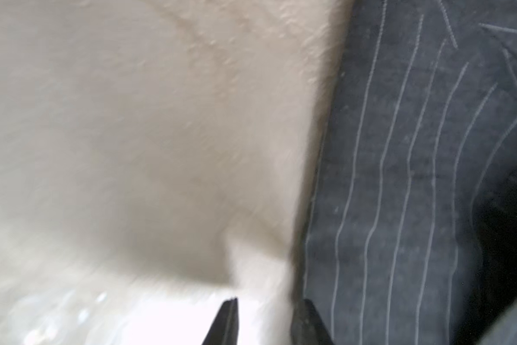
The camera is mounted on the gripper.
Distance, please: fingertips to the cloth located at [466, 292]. That's about 0.084m.
